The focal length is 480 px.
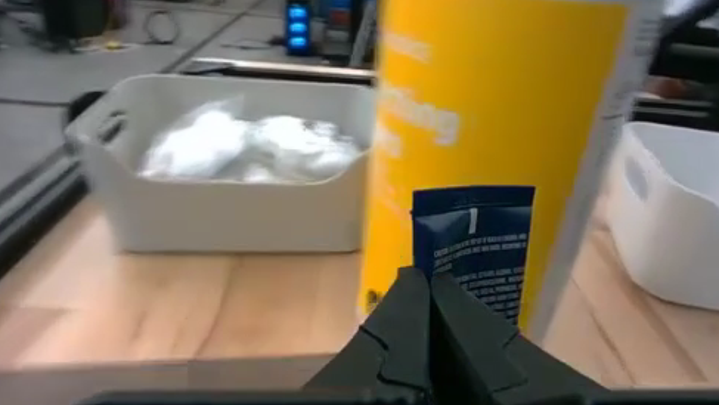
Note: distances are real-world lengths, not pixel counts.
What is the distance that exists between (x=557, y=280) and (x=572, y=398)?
182 mm

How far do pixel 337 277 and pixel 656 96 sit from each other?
0.634 meters

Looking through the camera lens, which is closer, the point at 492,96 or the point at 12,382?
the point at 492,96

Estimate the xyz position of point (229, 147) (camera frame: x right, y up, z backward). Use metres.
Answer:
(-0.089, 0.038, -0.334)

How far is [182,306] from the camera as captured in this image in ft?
0.908

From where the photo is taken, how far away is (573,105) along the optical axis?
16.1cm

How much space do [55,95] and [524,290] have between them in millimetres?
3487

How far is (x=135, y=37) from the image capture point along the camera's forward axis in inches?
160.68

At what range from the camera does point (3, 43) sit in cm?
380.6

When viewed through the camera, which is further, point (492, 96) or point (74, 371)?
point (74, 371)

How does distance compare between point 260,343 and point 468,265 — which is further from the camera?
point 260,343

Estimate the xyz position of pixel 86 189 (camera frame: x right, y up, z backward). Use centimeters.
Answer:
(-21.1, 1.0, -37.7)

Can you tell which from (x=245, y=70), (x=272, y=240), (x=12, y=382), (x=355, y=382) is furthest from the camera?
(x=245, y=70)

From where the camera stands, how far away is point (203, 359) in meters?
0.245

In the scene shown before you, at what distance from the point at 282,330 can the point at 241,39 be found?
14.098ft

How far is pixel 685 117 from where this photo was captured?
0.640m

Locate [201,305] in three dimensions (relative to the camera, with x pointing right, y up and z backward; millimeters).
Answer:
(-91, -59, -279)

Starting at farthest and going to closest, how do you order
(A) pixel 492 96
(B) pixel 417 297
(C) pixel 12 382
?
(C) pixel 12 382
(A) pixel 492 96
(B) pixel 417 297

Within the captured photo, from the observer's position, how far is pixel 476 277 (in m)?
0.115

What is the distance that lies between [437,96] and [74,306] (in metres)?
0.232

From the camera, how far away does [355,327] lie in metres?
0.273

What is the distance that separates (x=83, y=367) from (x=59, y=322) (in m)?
0.038

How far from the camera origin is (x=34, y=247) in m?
0.314
